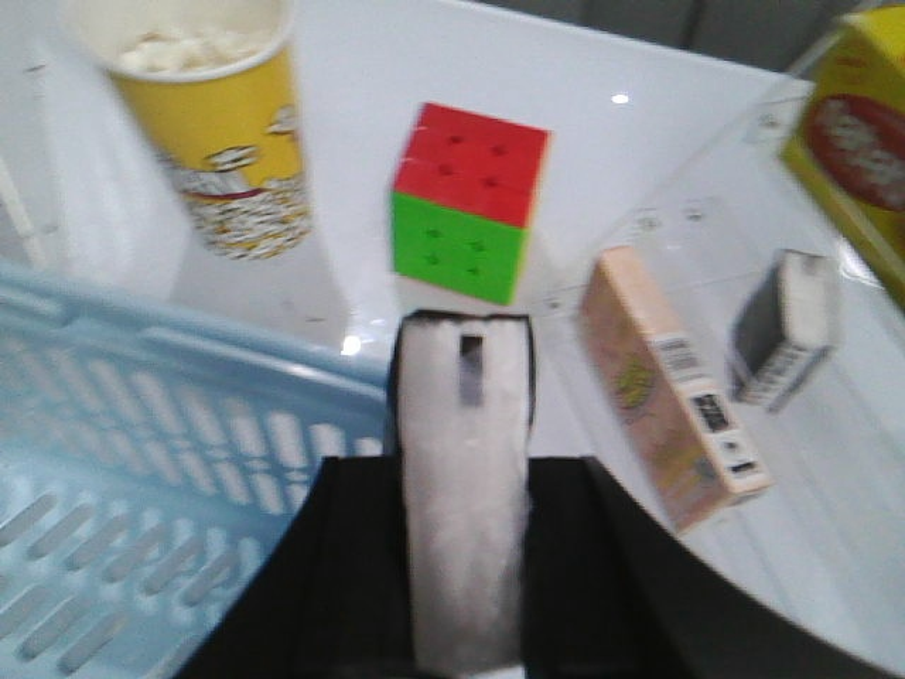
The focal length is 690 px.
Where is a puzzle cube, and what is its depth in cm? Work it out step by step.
Location: (470, 170)
Edges: (442, 285), (484, 116)
Size in the image = √((484 − 442)² + (285 − 116)²) = 174 px
True size ≈ 11.6 cm
Distance = focal length × true size ÷ size in the image = 690 × 11.6 ÷ 174 = 46.0 cm
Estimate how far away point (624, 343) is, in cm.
41.4
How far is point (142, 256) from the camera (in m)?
0.494
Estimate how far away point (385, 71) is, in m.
0.615
